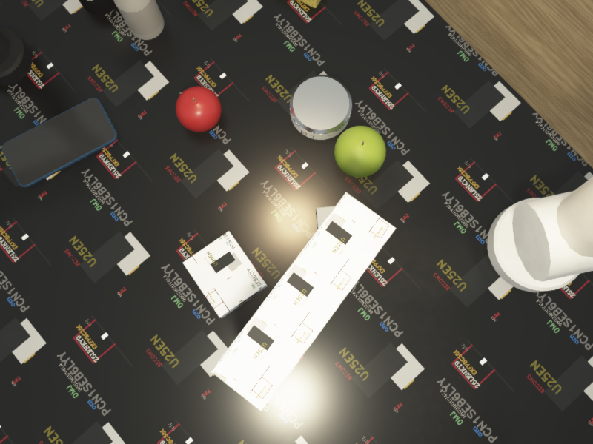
the phone at [59, 142] depth estimate - 83 centimeters.
the spot at [529, 81] or the box at [303, 301] nearer camera - The box at [303, 301].
the can at [320, 107] z distance from camera - 81 centimeters.
